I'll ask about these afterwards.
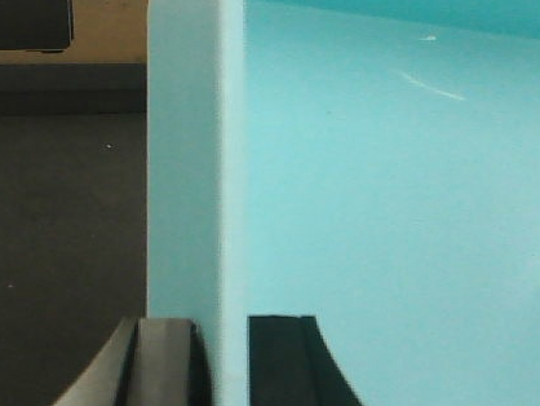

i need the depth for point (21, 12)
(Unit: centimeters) Seen from the camera, point (21, 12) lies at a depth of 72.2cm.
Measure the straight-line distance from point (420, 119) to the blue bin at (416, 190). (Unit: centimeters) The actual distance between point (420, 119) and the blue bin at (416, 190) is close to 2.8cm.
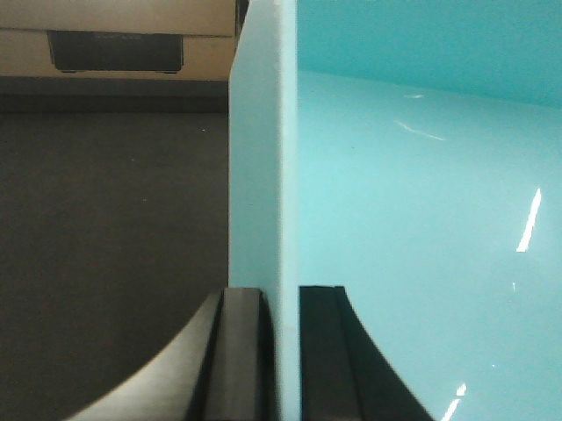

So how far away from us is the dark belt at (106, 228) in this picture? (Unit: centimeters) The dark belt at (106, 228) has a depth from the camera of 64.0cm.
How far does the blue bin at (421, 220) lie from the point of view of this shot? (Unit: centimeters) From where the picture was taken, the blue bin at (421, 220) is about 22.6cm away.
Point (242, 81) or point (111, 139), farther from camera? Of point (242, 81) and point (111, 139), the one farther from the camera is point (111, 139).
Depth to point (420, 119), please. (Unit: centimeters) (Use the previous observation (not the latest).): The camera's distance to point (420, 119) comes out to 24.2cm.
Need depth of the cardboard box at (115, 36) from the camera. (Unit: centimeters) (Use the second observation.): The cardboard box at (115, 36) has a depth from the camera of 92.0cm.
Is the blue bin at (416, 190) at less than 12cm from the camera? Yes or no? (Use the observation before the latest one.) No.
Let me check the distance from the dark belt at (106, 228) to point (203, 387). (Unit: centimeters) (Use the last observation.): The vector from the dark belt at (106, 228) to point (203, 387) has a length of 60.7cm.
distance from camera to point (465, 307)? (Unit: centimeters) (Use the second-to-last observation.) Point (465, 307) appears at a camera distance of 23.1cm.
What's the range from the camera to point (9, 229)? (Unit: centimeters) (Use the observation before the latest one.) The z-distance from the camera to point (9, 229) is 68.0cm.
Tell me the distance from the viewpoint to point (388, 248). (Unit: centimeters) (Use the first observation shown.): The depth of point (388, 248) is 22.6cm.
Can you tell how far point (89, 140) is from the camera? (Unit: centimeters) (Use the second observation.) The camera is separated from point (89, 140) by 82.3cm.
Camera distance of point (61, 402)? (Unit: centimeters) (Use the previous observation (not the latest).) The distance between the lens and point (61, 402) is 8.7cm.
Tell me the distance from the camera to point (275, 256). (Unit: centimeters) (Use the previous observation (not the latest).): The camera's distance to point (275, 256) comes out to 21.6cm.
